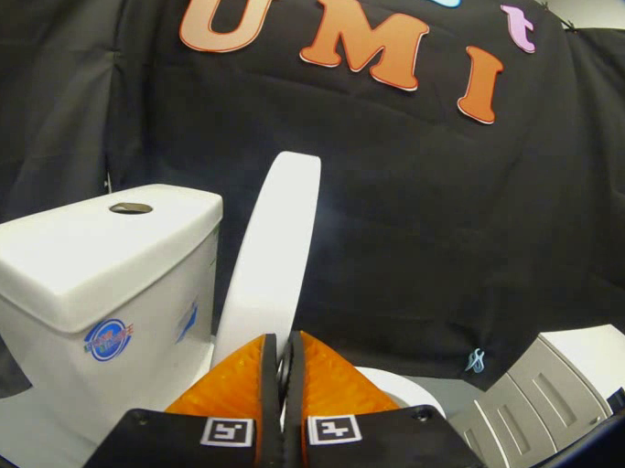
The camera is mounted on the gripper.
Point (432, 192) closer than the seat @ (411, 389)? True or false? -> False.
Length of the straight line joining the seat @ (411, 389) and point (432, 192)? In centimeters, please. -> That's roughly 70.1 centimeters.
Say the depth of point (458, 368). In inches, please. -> The depth is 47.2 inches.
